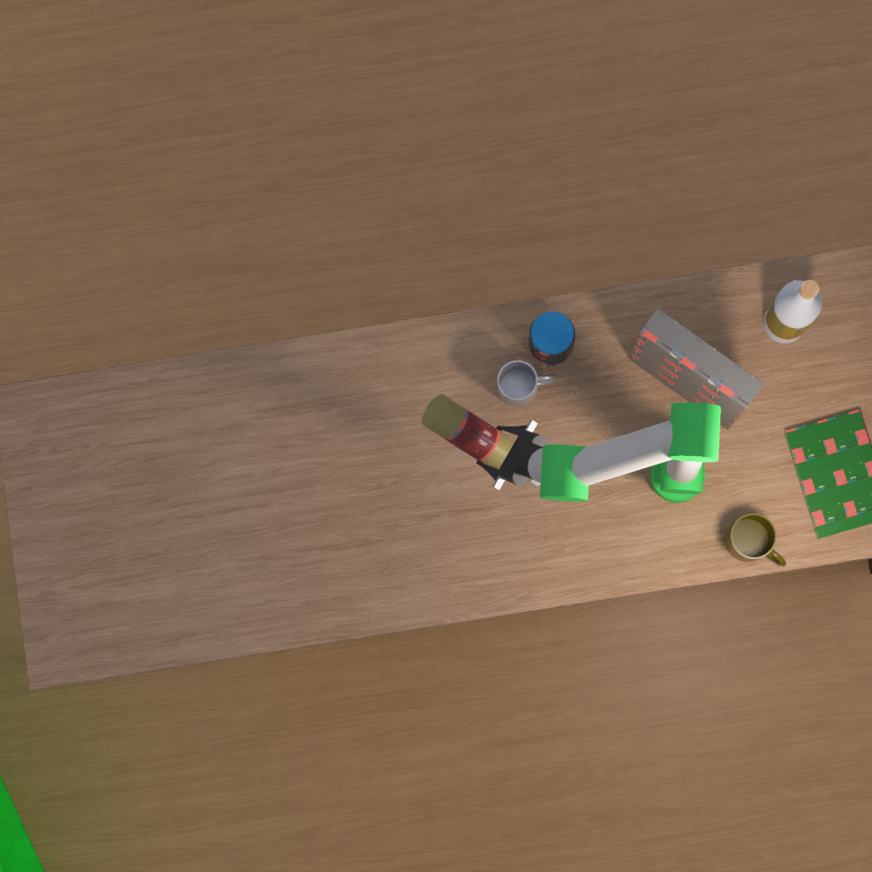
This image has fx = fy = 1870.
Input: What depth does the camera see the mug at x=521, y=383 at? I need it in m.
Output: 3.36 m.
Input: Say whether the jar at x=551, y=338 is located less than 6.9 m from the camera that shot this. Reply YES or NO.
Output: YES.
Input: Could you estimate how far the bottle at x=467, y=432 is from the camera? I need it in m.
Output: 3.00 m.
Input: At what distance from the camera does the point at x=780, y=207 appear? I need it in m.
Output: 4.27 m.
